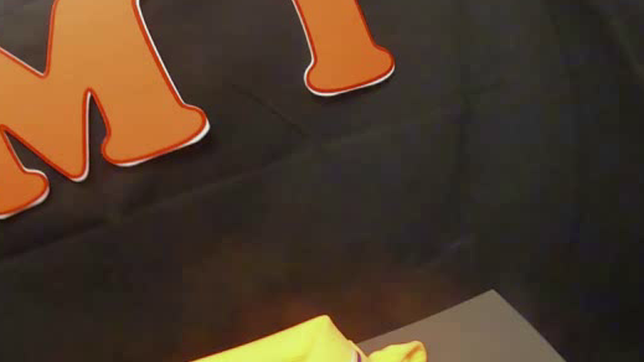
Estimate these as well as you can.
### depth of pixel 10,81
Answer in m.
0.429 m

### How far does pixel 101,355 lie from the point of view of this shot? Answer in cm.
59.8 cm

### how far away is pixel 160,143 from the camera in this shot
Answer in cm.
55.4 cm

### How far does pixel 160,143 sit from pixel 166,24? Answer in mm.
209 mm

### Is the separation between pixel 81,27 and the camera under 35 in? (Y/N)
Y

